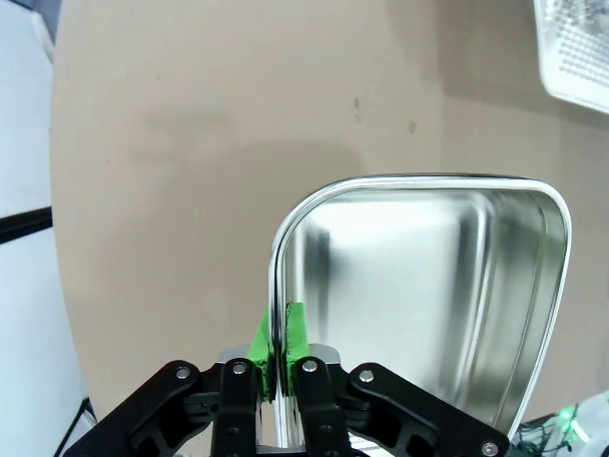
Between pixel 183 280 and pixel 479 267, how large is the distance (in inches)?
10.70

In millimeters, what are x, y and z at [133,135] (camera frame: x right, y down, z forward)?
(-164, -90, 317)

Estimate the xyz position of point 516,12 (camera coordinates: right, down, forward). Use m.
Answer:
(0.243, -0.245, 0.312)

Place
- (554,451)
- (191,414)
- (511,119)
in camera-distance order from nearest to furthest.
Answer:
(191,414) → (511,119) → (554,451)

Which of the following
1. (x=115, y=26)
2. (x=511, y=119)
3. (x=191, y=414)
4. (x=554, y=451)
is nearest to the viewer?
(x=191, y=414)

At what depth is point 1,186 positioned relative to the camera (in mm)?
661

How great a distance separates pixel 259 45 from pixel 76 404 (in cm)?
122.4

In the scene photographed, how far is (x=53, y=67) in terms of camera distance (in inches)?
11.61

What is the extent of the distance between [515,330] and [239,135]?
27.3 cm

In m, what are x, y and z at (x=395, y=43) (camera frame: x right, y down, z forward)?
(0.089, -0.179, 0.316)

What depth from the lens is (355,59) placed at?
317 millimetres

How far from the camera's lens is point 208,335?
14.30 inches

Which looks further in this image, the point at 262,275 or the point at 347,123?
the point at 262,275

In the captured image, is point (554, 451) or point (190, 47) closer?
point (190, 47)

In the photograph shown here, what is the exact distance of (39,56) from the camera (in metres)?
0.975

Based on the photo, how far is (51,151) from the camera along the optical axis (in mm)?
312

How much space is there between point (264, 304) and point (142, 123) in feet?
0.708

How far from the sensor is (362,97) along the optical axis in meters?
0.325

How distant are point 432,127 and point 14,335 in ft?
3.063

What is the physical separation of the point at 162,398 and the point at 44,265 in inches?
36.43

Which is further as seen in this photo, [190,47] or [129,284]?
[129,284]

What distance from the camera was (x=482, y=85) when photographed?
1.076 feet

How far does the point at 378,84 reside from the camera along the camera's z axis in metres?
0.323
